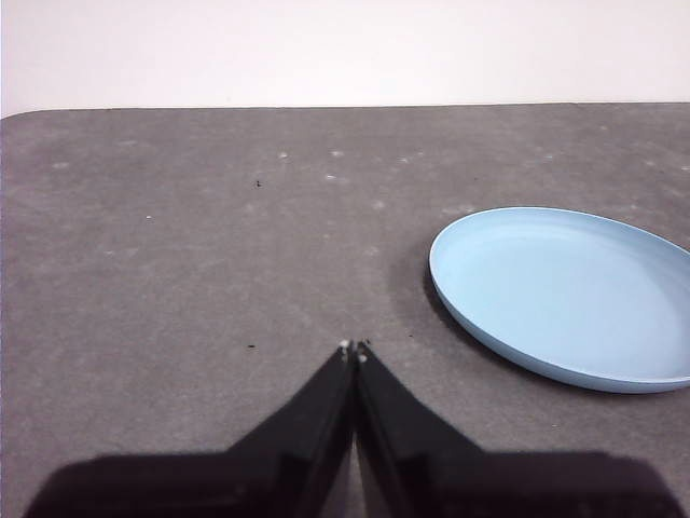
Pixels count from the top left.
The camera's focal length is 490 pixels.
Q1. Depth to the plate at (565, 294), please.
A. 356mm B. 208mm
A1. A.

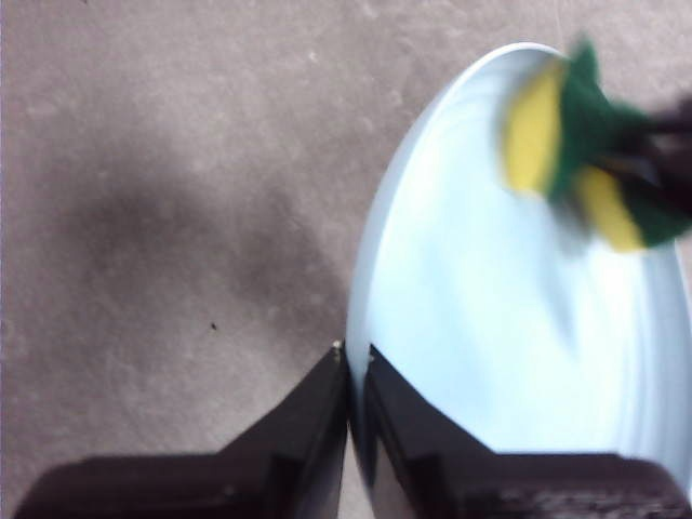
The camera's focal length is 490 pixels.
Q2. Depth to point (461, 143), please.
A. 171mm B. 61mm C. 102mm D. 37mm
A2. A.

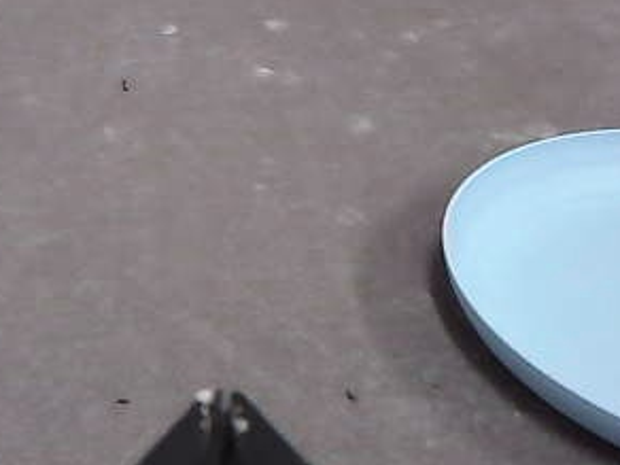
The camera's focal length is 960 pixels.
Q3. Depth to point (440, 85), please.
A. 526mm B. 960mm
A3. A.

